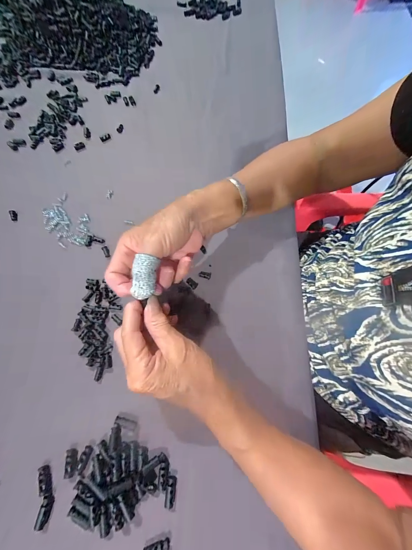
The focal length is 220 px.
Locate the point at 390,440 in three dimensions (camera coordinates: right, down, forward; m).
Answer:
(0.220, 0.197, 0.265)

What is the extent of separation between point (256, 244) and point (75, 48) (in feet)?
1.856

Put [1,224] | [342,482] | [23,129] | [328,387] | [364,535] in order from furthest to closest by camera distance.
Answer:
1. [1,224]
2. [23,129]
3. [328,387]
4. [342,482]
5. [364,535]

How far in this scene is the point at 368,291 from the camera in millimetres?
220

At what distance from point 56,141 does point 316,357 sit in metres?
0.548

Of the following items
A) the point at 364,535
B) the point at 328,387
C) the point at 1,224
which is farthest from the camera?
the point at 1,224

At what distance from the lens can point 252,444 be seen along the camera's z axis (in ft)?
0.650

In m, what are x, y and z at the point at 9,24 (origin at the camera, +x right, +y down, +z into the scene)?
(-0.440, -0.561, 0.499)

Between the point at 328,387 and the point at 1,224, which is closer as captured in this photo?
the point at 328,387

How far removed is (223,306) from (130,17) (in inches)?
25.86

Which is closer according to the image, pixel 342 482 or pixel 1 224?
pixel 342 482

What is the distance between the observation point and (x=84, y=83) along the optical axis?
1.483 feet

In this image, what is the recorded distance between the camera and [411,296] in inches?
6.98

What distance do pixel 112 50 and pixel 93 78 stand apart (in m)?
0.077

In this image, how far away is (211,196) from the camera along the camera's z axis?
258 mm

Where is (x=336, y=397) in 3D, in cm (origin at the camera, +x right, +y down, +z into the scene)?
(16.4, 15.4, 28.1)

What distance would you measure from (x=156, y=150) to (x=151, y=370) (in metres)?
0.460

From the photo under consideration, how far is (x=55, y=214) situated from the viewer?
34.3cm

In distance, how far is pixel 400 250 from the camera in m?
0.196

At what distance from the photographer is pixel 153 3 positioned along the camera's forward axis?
0.711 metres

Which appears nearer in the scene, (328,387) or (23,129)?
(328,387)

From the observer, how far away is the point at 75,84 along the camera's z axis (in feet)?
1.479

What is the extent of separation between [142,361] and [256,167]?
0.877 ft
